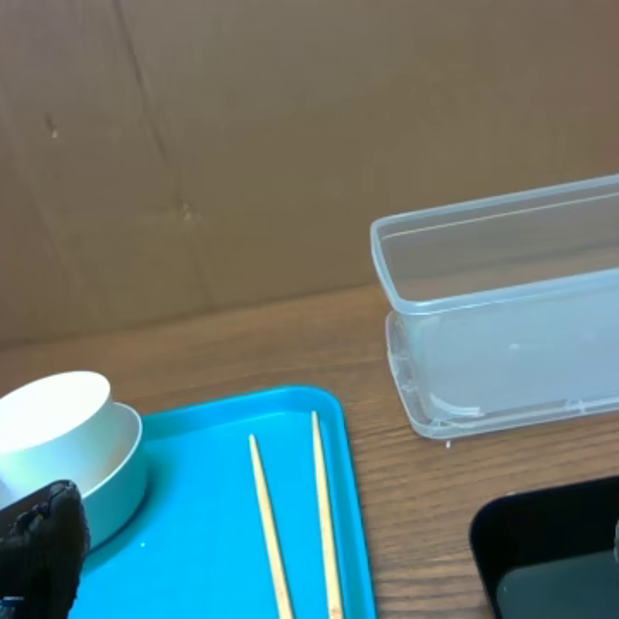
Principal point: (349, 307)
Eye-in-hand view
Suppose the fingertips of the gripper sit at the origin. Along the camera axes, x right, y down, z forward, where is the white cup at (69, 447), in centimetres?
(-15.7, 4.4, 21.8)

